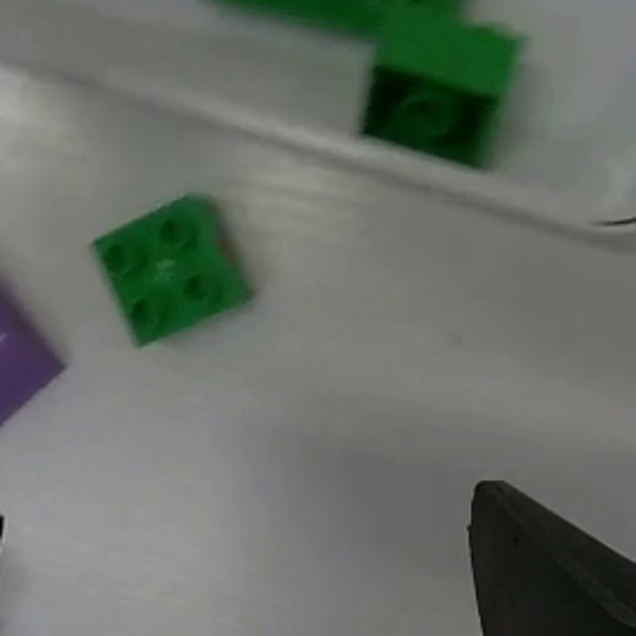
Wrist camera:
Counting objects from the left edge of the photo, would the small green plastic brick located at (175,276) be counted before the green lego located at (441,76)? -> yes
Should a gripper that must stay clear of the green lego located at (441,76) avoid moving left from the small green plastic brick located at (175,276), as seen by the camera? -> no
